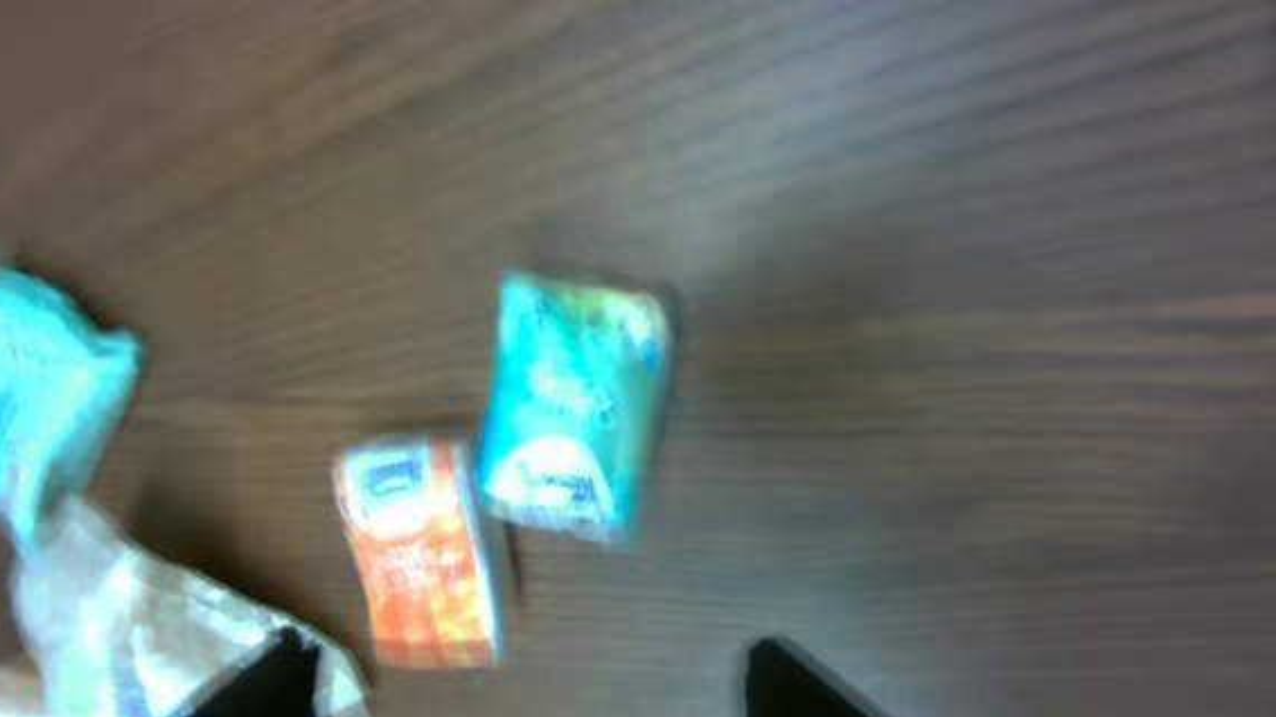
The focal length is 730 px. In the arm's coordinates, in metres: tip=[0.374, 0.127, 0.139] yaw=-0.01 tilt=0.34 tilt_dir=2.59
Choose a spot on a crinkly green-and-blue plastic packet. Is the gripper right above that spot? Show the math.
Crinkly green-and-blue plastic packet: at (39, 384)
Going straight down, the gripper lands at: (693, 396)
Gap right in the picture ~ -0.261 m
Gap up in the picture ~ -0.011 m
Picture right, in the arm's axes = (cos(yaw), sin(yaw)) = (cos(-0.01), sin(-0.01)) = (1.000, -0.010)
Picture up, in the arm's axes = (-sin(yaw), cos(yaw)) = (0.010, 1.000)
Move = gap right * picture right + gap up * picture up = -0.261 * (1.000, -0.010) + (-0.011) * (0.010, 1.000) = (-0.261, -0.008) m
Target = tip + move = (0.374, 0.127) + (-0.261, -0.008) = (0.113, 0.119) m
Length of the move = sqrt((-0.261)**2 + (-0.008)**2) = 0.261 m
Lined up (within 0.02 m)? 0.261 >= 0.02, so no
